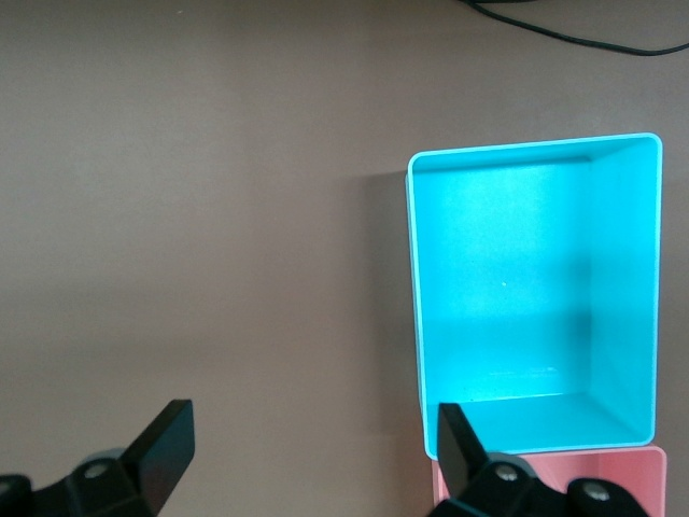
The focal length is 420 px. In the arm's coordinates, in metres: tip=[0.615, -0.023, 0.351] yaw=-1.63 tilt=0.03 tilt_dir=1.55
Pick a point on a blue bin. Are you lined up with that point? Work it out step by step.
Blue bin: pixel (534, 237)
Where the gripper would land: (343, 275)
Offset right in the image ~ 0.233 m
Offset up in the image ~ 0.044 m
Image right, in the arm's axes = (cos(yaw), sin(yaw)) = (cos(-1.63), sin(-1.63)) = (-0.059, -0.998)
Image up, in the arm's axes = (-sin(yaw), cos(yaw)) = (0.998, -0.059)
Move = offset right * image right + offset up * image up = 0.233 * (-0.059, -0.998) + 0.044 * (0.998, -0.059) = (0.030, -0.235) m
Target = tip + move = (0.615, -0.023) + (0.030, -0.235) = (0.645, -0.258) m
Length of the move = sqrt(0.030**2 + (-0.235)**2) = 0.237 m
Lined up (within 0.02 m)? 0.237 >= 0.02, so no
